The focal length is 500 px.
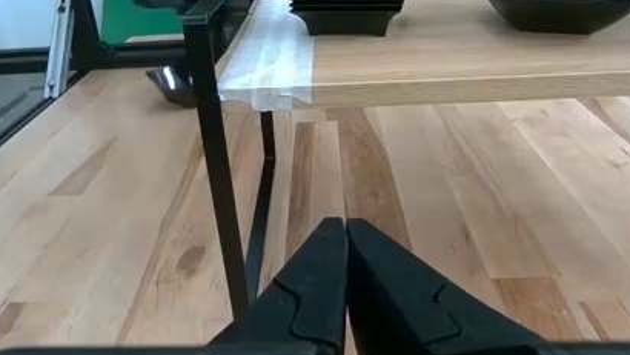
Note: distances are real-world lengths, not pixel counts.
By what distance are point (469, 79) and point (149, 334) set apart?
0.227m

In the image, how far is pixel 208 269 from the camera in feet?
1.127

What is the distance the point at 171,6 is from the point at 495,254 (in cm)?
43.1

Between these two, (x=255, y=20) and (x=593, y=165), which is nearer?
(x=255, y=20)

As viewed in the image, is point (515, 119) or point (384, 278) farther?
point (515, 119)

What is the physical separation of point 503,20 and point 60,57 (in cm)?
59.4

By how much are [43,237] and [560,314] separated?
0.365m

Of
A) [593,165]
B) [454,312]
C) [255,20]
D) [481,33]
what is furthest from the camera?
[593,165]

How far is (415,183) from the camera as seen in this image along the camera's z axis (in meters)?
0.424

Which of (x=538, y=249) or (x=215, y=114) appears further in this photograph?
(x=538, y=249)

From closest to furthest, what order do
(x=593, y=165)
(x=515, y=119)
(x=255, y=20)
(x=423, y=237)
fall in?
(x=255, y=20), (x=423, y=237), (x=593, y=165), (x=515, y=119)

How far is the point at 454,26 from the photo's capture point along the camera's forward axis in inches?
11.40

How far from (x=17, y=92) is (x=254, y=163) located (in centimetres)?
42.5

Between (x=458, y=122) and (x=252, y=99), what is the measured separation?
13.71 inches

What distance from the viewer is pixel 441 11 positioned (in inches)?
12.67

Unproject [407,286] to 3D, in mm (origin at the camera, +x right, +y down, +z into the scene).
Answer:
(13, 16, 73)

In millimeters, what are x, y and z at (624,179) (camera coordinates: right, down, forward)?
(252, 1, 415)

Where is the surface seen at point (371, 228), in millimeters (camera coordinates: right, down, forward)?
(11, 10, 100)

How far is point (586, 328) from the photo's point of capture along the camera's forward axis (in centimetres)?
28.8

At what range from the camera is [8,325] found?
30.6 cm

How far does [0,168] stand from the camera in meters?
0.485

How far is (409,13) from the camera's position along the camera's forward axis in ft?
1.062

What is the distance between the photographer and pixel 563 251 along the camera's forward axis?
0.344 meters
